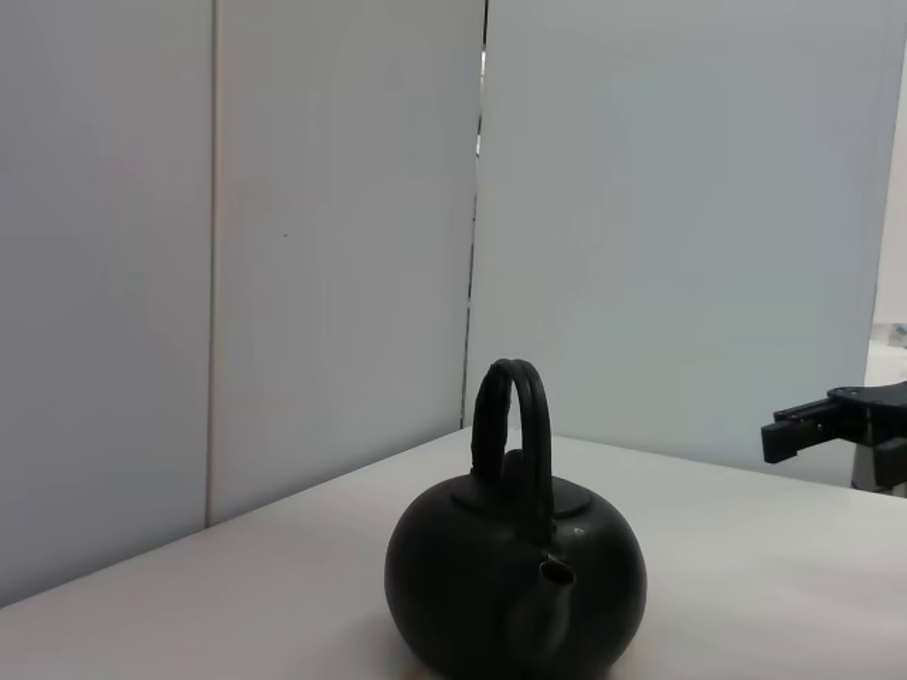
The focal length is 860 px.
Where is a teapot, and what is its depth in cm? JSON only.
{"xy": [515, 570], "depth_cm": 38.8}
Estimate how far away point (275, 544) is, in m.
0.593
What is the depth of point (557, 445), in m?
0.897
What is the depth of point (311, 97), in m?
0.661
